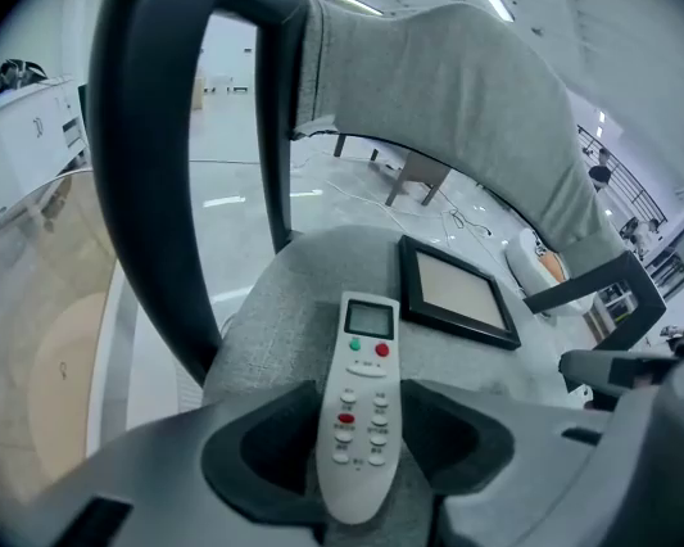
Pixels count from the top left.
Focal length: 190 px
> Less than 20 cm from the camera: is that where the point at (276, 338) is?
Yes.
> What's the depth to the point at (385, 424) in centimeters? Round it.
Looking through the camera, the point at (385, 424) is about 7 cm away.
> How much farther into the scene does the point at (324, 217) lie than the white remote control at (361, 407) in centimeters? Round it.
The distance from the camera to the point at (324, 217) minus the distance to the white remote control at (361, 407) comes out to 89 cm.
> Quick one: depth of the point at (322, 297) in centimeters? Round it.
In this image, the depth of the point at (322, 297) is roughly 15 cm.
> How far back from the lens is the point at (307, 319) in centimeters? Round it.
In camera coordinates, the point at (307, 319) has a depth of 14 cm.
